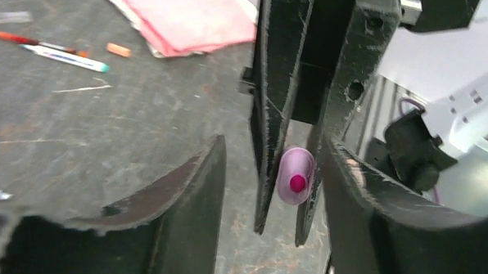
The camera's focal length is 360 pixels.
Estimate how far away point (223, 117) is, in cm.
53.2
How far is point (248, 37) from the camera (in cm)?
67.2
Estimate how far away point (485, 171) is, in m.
0.688
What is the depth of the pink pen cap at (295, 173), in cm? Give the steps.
Actual size: about 2.5 cm
Edges: (290, 203), (300, 147)
Apparent size = sqrt((300 - 290)^2 + (203 - 147)^2) = 57 px
Depth = focal length * actual size / apparent size = 360 * 2.5 / 57 = 15.8 cm
